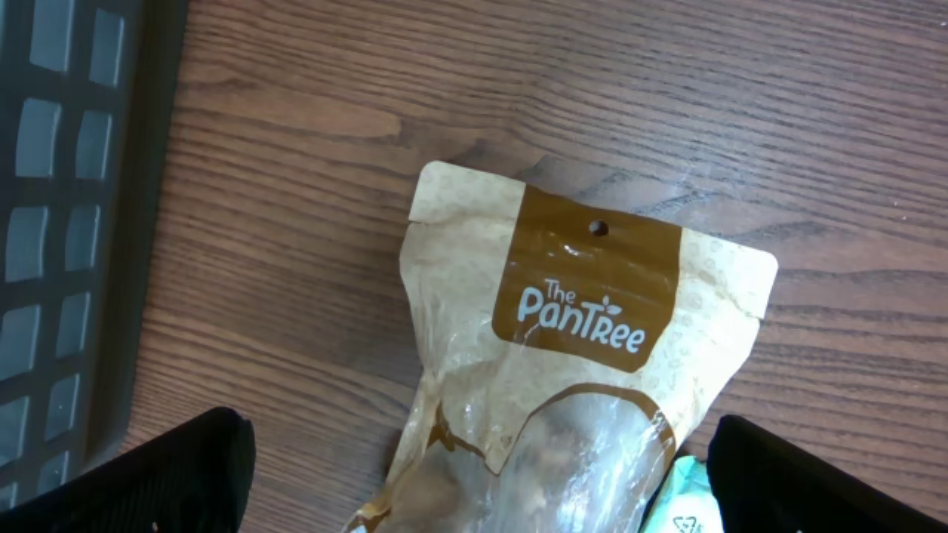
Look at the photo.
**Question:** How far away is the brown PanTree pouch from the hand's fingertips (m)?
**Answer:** 0.099 m

